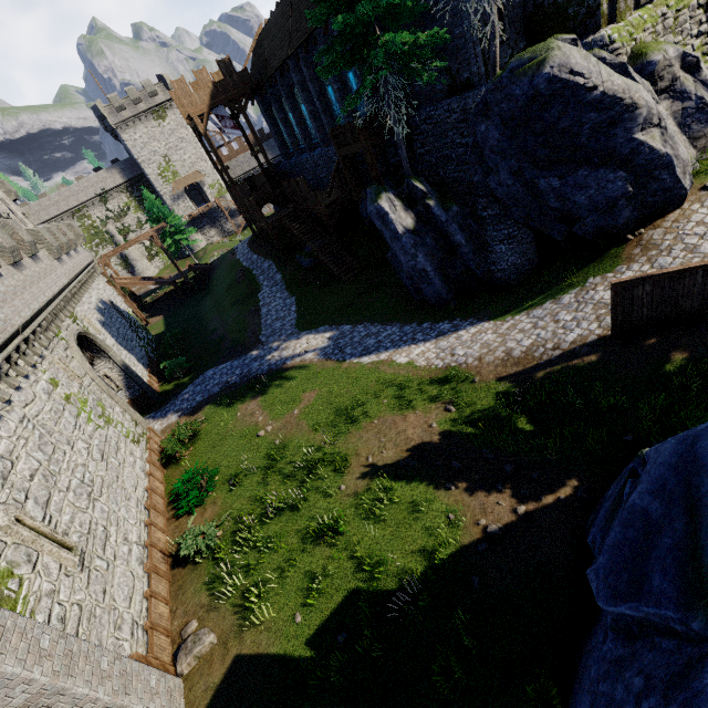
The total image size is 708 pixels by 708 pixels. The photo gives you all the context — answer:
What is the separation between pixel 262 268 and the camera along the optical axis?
102 feet

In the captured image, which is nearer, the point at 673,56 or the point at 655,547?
the point at 655,547

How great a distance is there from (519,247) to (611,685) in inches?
609

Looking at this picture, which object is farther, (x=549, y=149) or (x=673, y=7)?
(x=673, y=7)

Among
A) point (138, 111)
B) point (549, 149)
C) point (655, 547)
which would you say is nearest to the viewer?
point (655, 547)

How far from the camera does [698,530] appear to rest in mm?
4629

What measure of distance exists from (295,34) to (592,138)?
69.3 feet

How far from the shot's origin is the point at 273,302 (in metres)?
27.0

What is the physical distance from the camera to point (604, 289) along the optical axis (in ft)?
41.0

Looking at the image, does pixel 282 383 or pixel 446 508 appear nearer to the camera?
pixel 446 508

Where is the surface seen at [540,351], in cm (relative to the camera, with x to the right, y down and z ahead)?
(658, -10, 1250)

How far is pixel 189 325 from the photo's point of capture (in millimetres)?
33250

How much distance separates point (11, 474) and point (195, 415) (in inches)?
424

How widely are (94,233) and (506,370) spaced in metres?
67.1

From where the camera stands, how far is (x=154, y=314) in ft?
136

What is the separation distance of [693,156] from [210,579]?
893 inches

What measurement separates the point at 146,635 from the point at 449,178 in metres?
21.6

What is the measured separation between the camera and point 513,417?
38.2 feet

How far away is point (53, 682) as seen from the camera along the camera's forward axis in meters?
6.57

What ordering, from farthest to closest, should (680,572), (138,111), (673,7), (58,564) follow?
(138,111), (673,7), (58,564), (680,572)

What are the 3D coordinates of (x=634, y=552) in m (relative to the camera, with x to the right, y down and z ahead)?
(4.44, 3.15, 5.61)

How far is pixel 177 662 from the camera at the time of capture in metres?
9.59

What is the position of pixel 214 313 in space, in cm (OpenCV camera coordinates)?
(-1269, -366, 3209)
